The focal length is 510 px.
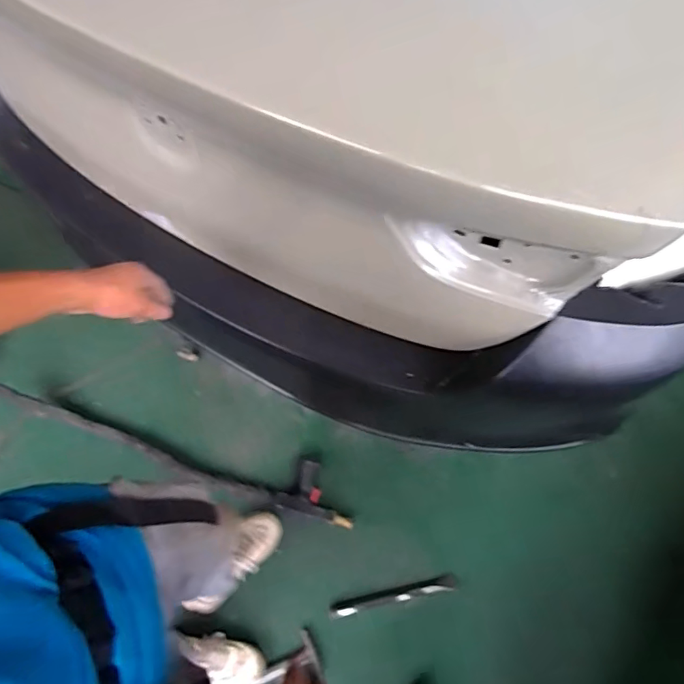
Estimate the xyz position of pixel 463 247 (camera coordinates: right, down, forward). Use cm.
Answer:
(15.3, -12.0, 64.5)

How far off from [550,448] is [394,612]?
0.57 metres

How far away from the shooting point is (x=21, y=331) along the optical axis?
58.87 inches

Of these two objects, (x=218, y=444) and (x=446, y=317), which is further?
(x=218, y=444)

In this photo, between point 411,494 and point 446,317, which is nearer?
point 446,317

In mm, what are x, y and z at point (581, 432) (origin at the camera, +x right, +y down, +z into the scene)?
(443, 168, 946)

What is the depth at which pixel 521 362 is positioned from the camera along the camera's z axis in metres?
0.68

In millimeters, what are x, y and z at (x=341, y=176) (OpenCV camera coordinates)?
(-1, -182, 563)

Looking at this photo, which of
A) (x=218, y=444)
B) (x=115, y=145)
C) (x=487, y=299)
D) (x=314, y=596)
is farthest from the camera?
(x=218, y=444)

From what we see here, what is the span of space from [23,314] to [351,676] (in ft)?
3.61

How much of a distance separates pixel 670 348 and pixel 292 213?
1.736 feet

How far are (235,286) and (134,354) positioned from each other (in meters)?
0.80

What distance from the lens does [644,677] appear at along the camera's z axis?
1.30m

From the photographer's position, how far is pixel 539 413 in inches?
32.42

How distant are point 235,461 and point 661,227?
116.8 centimetres

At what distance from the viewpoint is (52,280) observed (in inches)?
20.59

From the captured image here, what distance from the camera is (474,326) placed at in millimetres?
713

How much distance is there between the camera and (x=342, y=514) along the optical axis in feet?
4.40

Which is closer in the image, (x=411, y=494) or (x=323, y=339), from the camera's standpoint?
(x=323, y=339)

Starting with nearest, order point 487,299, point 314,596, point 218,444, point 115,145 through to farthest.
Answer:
point 487,299
point 115,145
point 314,596
point 218,444

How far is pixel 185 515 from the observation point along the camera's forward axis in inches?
26.95

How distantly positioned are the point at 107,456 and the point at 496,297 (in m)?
1.22

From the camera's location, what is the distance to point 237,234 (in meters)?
0.78
